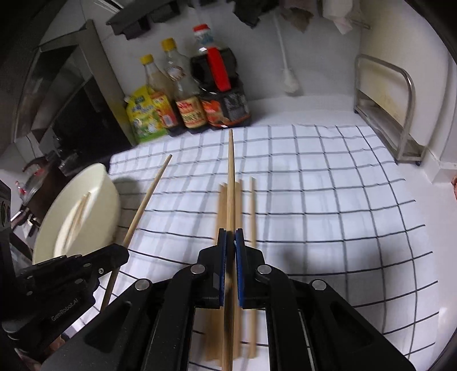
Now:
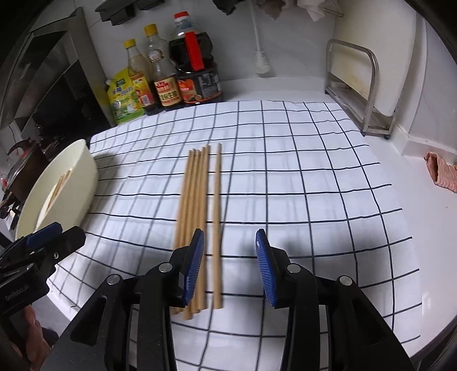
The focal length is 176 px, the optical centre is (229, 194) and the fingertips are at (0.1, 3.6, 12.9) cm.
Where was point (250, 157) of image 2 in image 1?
[286, 196]
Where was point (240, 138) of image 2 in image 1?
[273, 171]
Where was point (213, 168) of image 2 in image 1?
[247, 210]
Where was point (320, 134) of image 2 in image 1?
[356, 167]
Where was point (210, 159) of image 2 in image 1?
[243, 197]
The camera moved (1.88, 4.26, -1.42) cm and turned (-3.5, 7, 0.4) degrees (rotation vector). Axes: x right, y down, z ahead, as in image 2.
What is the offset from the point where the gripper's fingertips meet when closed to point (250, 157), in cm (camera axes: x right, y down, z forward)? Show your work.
Same point in image 1: (286, 196)
Lens distortion: small
Corrected for the turn = (286, 196) rotated by (3.5, -7, -0.4) degrees = (263, 185)
Shift in y = 185 − 157 = 28 px
Pixels from centre = 185 − 194 = -9 px
Depth = (focal length × move down − pixels from centre × move ahead) / shift = (176 × 4.26 − (-9) × (-1.42)) / 28 = (749.76 − 12.78) / 28 = 736.98 / 28 = 26.3 cm
Right of the camera ≈ 3.1 cm
Down from the camera ≈ -5.7 cm
From the fingertips = (right, down, depth) − fingertips = (3.1, -5.7, 26.3) − (0.1, 3.6, 12.9) = (3.0, -9.3, 13.4) cm
Between the fingers? no
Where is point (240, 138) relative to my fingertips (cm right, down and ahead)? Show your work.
Same point in image 1: (273, 171)
Lens distortion: too large to triangulate
Estimated depth ≈ 28.6 cm
Right of the camera ≈ 1.8 cm
Down from the camera ≈ -9.5 cm
From the fingertips = (right, down, depth) − fingertips = (1.8, -9.5, 28.6) − (0.1, 3.6, 12.9) = (1.7, -13.1, 15.7) cm
Between the fingers? no
